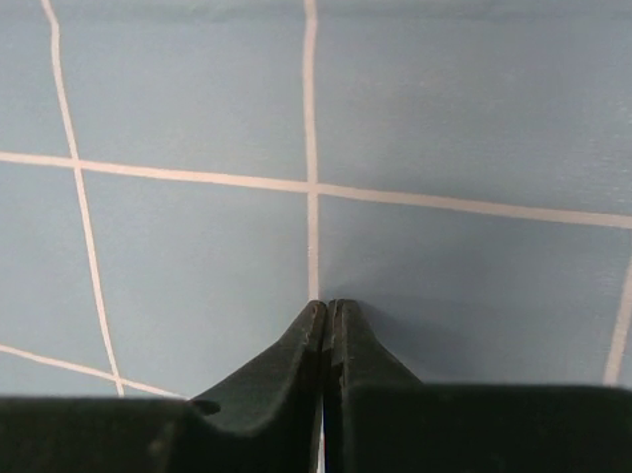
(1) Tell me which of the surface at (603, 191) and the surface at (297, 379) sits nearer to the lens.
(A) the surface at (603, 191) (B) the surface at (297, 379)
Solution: (B)
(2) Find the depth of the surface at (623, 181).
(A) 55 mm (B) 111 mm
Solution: (B)
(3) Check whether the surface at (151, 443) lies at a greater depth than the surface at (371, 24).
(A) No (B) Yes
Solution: (A)
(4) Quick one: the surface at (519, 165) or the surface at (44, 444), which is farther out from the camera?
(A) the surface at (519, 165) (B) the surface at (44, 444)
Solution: (A)
